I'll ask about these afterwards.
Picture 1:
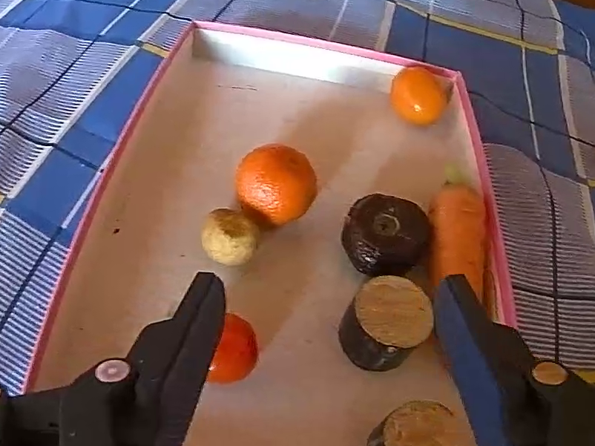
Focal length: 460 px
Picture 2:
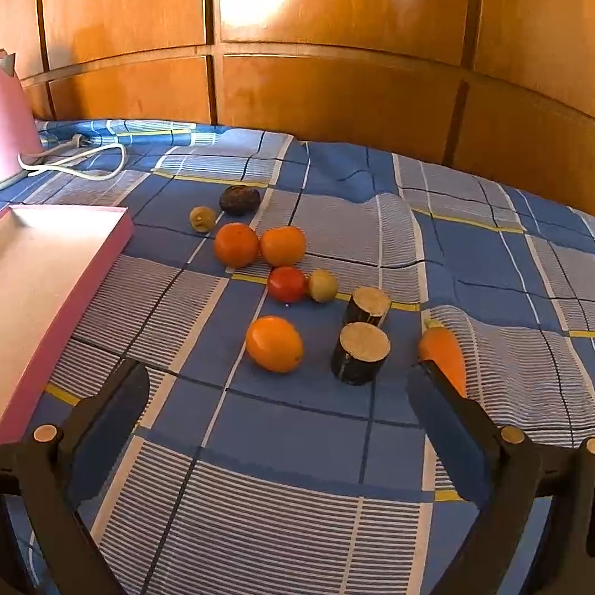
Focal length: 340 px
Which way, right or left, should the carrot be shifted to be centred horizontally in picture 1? Left
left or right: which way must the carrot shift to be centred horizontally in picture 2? Left
